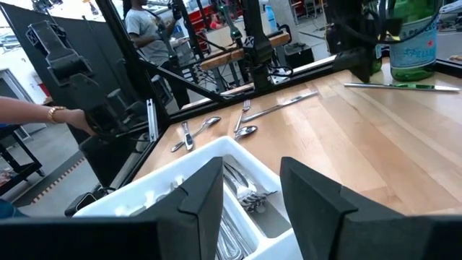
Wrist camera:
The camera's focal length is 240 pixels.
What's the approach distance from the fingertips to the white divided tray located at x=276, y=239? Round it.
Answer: 8 centimeters
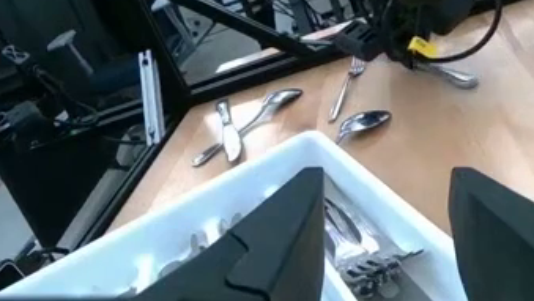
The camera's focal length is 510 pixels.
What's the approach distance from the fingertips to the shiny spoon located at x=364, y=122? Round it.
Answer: 41 centimeters
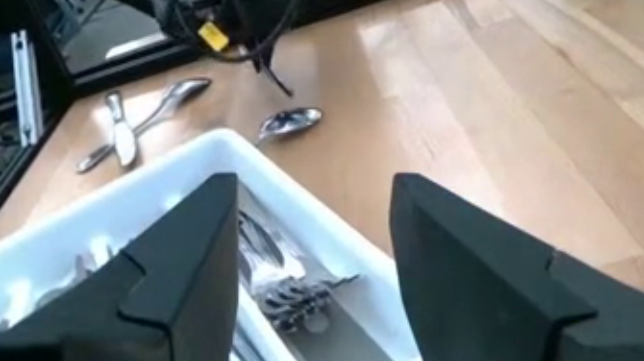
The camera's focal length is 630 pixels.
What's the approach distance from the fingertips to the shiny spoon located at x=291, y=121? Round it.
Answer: 40 centimeters
